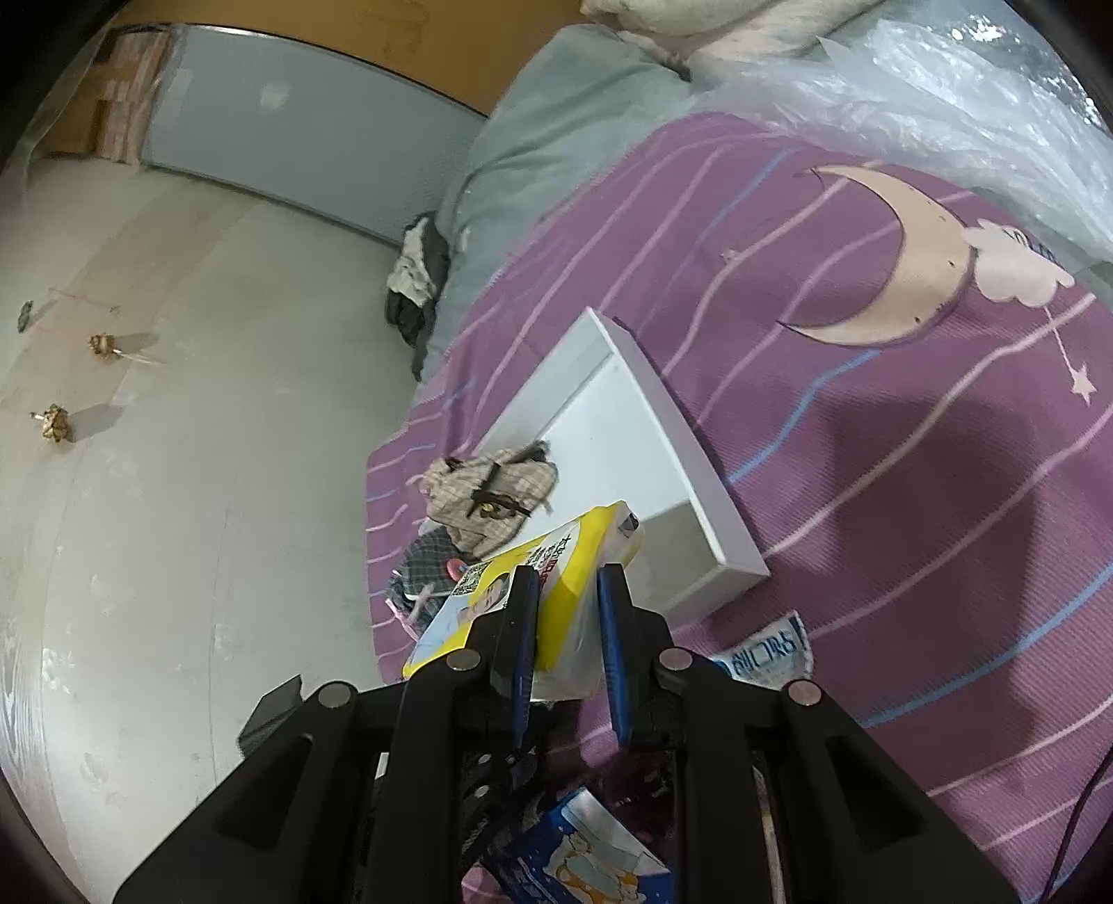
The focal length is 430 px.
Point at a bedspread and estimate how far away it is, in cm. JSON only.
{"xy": [894, 393], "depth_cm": 12.2}
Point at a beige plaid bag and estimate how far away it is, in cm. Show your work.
Location: (485, 497)
Edges: (445, 525), (530, 445)
Span in pixels = √((530 - 445)² + (525 - 445)²) = 117 px
Physical span ≈ 8.7 cm
Depth = focal length · physical span / span in pixels = 430 · 8.7 / 117 = 32.0 cm
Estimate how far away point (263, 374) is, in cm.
60.2
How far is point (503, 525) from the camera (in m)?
0.319
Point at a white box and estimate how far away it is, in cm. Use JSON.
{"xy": [616, 434], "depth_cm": 26.6}
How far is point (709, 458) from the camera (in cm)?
20.7
